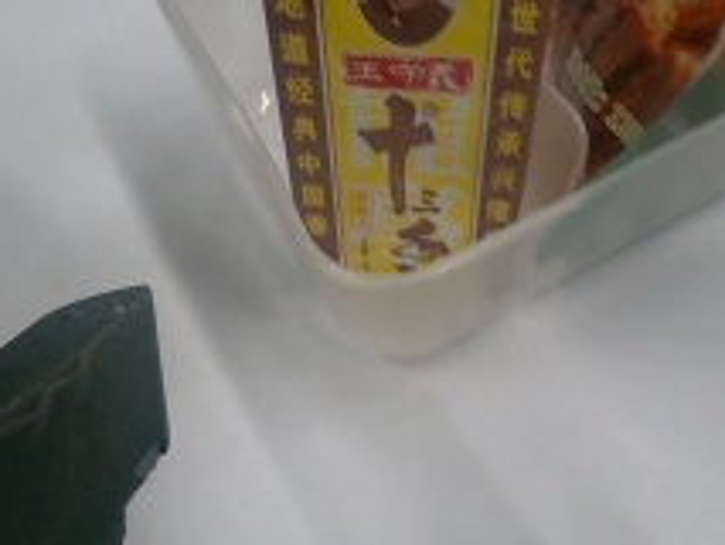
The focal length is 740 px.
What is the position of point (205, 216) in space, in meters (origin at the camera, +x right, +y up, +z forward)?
(-0.051, 0.019, 0.255)

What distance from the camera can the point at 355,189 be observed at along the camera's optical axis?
7.38 inches

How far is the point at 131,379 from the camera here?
0.085 meters

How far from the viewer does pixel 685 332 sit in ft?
0.669

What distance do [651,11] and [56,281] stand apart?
0.637ft

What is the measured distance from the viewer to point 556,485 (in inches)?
7.28

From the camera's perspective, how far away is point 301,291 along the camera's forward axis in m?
0.231

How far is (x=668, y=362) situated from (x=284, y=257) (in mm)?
121

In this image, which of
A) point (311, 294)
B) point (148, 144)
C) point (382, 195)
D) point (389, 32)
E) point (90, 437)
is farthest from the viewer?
point (148, 144)

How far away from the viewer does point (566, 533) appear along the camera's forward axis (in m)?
0.178

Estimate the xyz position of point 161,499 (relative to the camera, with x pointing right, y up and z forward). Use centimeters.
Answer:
(-5.1, -5.9, 19.8)

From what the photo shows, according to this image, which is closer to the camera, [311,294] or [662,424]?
[662,424]

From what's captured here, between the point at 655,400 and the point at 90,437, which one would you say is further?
the point at 655,400

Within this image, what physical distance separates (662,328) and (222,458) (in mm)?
128

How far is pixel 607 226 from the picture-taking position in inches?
7.75

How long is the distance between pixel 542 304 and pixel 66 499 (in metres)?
0.165

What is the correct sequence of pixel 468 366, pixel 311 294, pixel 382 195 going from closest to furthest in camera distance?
pixel 382 195 → pixel 468 366 → pixel 311 294

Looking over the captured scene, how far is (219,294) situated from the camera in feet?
0.772

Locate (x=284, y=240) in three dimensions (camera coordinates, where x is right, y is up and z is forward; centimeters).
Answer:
(-2.5, 1.1, 24.5)

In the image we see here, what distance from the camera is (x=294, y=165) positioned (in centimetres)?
18.5

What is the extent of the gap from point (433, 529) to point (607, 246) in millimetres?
94

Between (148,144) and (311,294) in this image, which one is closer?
(311,294)

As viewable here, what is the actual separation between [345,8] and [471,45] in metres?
0.027
